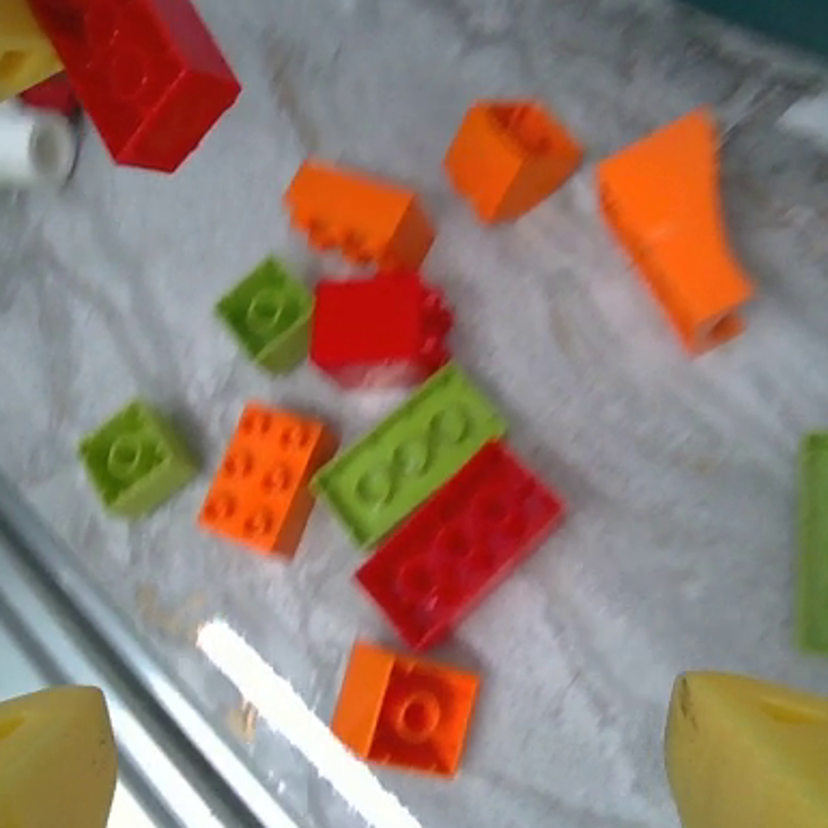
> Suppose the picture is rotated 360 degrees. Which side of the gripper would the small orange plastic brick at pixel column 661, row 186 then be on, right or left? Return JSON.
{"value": "right"}
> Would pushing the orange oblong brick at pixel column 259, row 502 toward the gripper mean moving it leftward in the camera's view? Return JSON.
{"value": "no"}
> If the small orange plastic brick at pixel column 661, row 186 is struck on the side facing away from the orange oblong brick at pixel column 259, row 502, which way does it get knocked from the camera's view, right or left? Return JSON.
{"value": "left"}
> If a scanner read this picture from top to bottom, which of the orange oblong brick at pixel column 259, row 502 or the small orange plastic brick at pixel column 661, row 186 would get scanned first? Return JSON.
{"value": "the small orange plastic brick"}
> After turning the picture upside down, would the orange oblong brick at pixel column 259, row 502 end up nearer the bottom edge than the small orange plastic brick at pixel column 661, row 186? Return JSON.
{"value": "no"}
